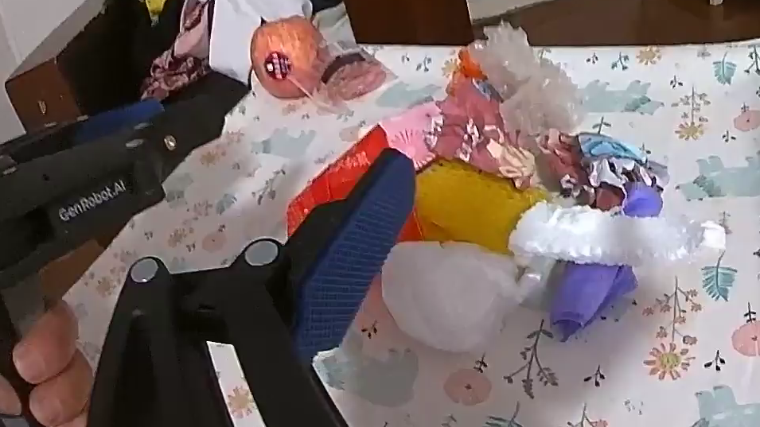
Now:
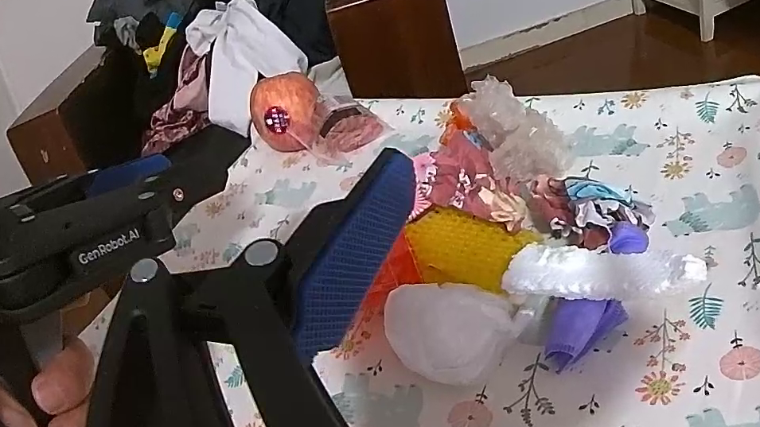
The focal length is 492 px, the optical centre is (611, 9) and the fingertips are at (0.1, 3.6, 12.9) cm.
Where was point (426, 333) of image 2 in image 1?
[425, 295]
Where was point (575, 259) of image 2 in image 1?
[587, 221]
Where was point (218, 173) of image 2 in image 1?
[214, 120]
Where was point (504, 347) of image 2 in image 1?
[507, 312]
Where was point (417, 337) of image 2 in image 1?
[416, 299]
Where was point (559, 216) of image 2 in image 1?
[571, 174]
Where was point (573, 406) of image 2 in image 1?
[577, 378]
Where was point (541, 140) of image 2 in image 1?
[553, 93]
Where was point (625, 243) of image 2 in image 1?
[638, 205]
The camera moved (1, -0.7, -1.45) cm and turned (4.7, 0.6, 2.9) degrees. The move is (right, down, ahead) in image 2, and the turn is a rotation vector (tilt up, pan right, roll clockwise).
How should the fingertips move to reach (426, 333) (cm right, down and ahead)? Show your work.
In image 1: (425, 295)
Lens distortion: too large to triangulate
Depth ≈ 19.7 cm
Right of the camera ≈ -9.5 cm
Down from the camera ≈ 16.5 cm
From the fingertips = (right, down, depth) − fingertips = (-9.5, 16.5, 19.7) − (0.1, 3.6, 12.9) = (-9.6, 12.9, 6.8) cm
Between the fingers? no
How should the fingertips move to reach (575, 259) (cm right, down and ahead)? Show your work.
In image 1: (587, 221)
Lens distortion: too large to triangulate
Depth ≈ 22.6 cm
Right of the camera ≈ -1.8 cm
Down from the camera ≈ 12.7 cm
From the fingertips = (right, down, depth) − fingertips = (-1.8, 12.7, 22.6) − (0.1, 3.6, 12.9) = (-1.9, 9.1, 9.7) cm
Between the fingers? no
